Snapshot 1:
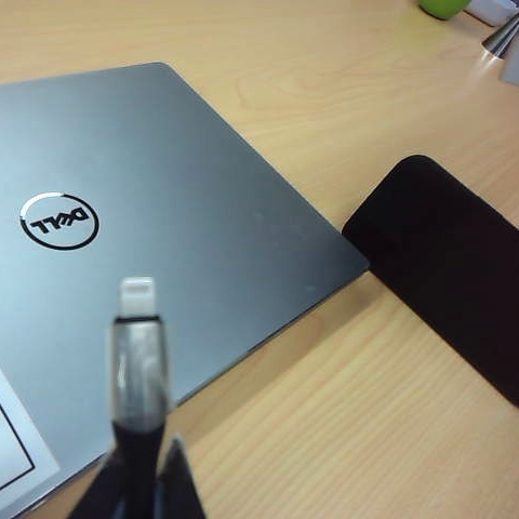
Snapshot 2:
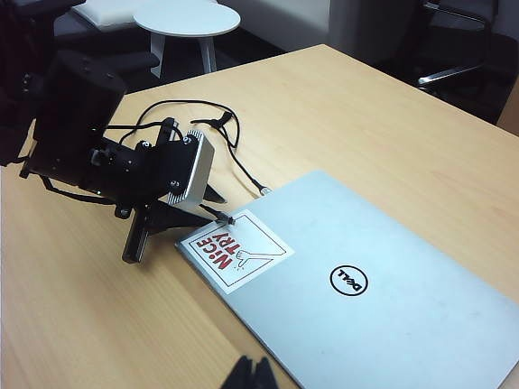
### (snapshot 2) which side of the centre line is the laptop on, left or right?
right

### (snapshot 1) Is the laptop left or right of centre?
left

